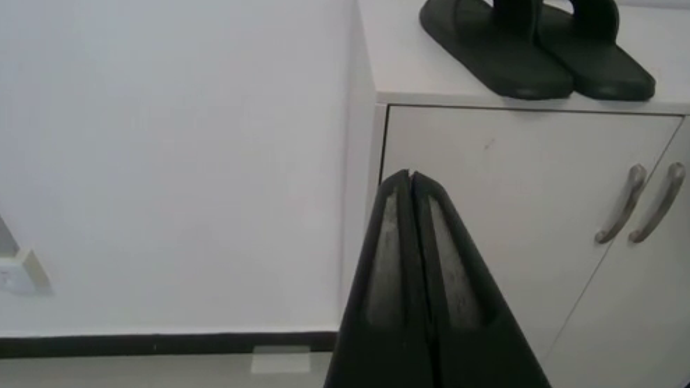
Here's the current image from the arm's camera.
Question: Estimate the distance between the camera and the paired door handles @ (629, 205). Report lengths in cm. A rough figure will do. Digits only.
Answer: 32

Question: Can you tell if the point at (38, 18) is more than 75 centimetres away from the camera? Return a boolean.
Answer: false

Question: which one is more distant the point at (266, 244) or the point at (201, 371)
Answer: point at (201, 371)

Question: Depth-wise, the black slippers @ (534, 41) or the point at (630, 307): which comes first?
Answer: black slippers @ (534, 41)

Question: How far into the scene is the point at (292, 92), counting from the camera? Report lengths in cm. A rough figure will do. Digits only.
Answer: 52

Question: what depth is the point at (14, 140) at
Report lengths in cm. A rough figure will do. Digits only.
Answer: 55

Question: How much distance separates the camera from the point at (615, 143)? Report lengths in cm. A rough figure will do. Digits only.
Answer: 29

